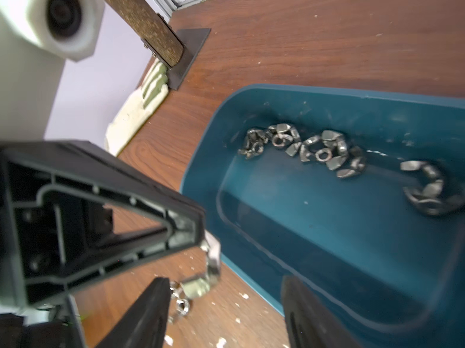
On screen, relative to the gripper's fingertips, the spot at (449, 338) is lower.
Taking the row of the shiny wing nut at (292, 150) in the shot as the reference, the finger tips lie below it.
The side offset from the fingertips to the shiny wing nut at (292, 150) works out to 85 millimetres to the right.
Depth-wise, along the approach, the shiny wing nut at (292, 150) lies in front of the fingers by 157 millimetres.
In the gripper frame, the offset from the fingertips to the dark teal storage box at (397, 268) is 140 millimetres to the right, 43 millimetres down and 48 millimetres forward.
